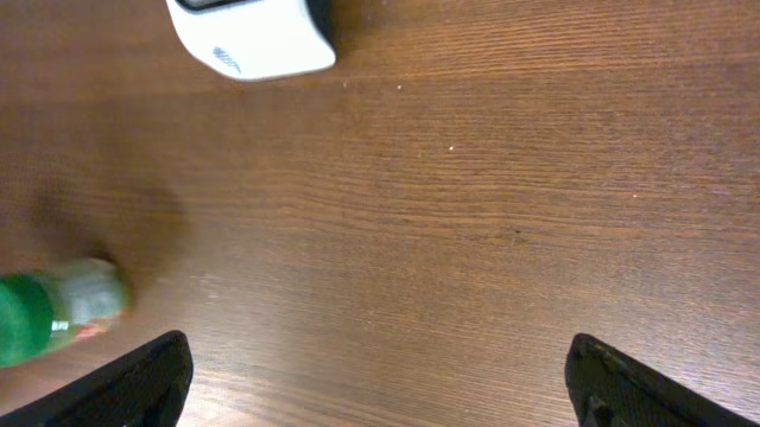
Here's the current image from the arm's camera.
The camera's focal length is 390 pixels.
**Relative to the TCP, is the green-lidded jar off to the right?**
No.

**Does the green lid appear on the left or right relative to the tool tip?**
Left.

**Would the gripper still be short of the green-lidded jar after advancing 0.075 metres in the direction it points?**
Yes.

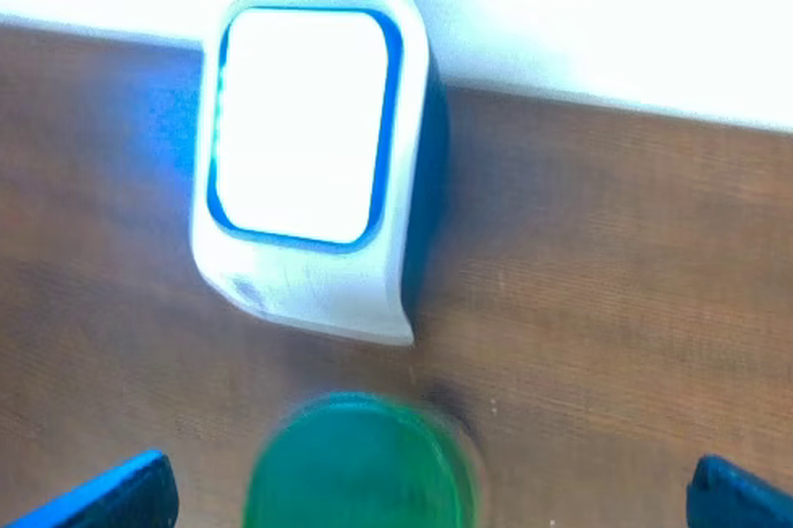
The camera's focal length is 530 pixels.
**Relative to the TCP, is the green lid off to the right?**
No.

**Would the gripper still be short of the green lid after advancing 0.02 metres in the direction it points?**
Yes.

